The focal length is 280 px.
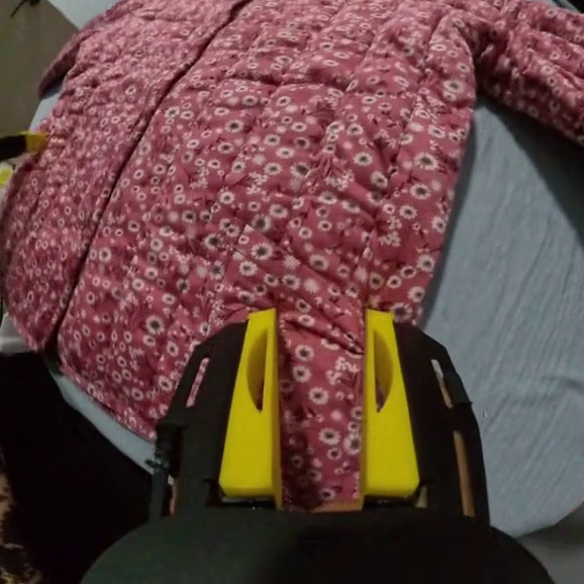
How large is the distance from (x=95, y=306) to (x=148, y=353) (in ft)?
0.224

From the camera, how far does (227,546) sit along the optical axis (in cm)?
3.9

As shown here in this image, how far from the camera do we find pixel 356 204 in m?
0.157

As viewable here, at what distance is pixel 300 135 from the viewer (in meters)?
0.172

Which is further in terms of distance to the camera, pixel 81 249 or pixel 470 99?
pixel 81 249

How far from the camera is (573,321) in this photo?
5.63 inches

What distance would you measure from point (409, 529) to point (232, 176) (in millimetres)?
203

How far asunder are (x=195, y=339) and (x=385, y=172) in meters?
0.156

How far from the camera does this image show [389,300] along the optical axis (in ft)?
0.490

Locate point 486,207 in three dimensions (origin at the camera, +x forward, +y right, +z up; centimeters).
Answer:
(17.0, 13.9, 6.6)

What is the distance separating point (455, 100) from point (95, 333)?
313mm

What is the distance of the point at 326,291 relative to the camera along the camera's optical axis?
159 mm

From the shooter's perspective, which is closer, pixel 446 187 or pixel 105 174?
pixel 446 187

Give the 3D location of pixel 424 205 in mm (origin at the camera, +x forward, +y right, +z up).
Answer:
(141, 72, 49)

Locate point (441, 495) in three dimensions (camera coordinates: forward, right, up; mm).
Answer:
(49, 35, -48)

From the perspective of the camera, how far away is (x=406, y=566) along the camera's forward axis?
34 mm

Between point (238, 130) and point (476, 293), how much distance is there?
0.204 m

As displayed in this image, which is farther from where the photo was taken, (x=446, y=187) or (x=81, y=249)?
(x=81, y=249)

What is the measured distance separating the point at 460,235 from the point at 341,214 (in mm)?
89

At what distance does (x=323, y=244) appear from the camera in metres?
0.161

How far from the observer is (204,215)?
0.188m
